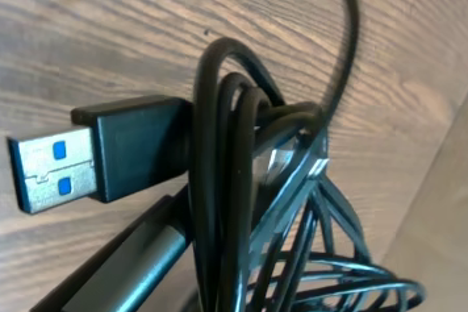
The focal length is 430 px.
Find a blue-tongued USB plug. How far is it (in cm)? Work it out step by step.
Position in the image: (53, 166)
Endpoints: (14, 176), (93, 165)
Size in the image = sqrt((93 - 14)**2 + (176 - 165)**2) = 80 px
True size ~ 1.6 cm
Distance from the camera = focal length * true size / size in the image = 430 * 1.6 / 80 = 8.6 cm
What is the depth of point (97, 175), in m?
0.10
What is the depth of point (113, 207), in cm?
30.2
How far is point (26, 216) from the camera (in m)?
0.26
